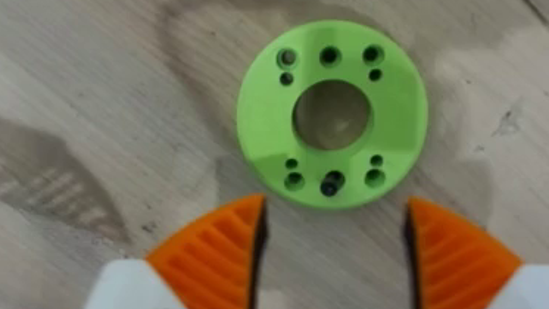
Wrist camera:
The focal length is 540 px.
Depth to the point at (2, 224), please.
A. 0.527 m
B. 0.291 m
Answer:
B
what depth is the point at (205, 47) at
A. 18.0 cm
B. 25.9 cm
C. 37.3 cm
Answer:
B
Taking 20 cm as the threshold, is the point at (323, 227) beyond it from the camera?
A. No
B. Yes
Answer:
B
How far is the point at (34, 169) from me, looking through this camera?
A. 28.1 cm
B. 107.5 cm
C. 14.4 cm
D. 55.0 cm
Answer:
A
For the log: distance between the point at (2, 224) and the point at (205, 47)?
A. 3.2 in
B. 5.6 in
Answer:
B
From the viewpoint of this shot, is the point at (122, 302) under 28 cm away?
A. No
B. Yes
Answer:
B
